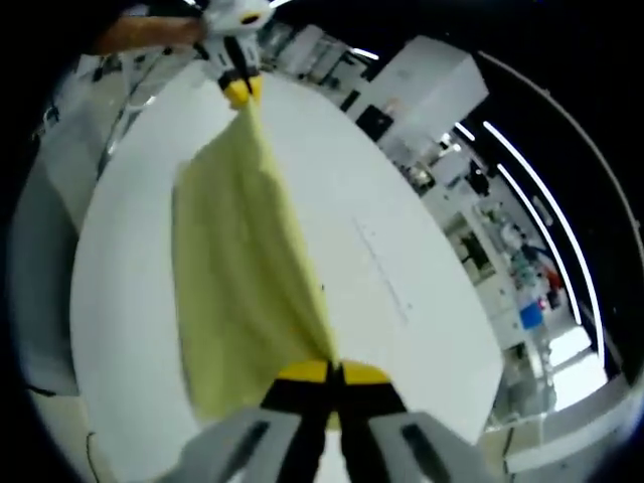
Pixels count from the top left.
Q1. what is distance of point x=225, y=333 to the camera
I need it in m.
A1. 0.177

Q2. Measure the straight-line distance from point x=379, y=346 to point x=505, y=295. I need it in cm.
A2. 211.3

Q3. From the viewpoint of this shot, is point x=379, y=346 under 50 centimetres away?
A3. yep

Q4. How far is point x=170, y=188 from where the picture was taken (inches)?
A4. 10.6

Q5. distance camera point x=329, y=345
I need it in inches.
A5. 4.6

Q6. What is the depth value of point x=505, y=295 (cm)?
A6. 159.3

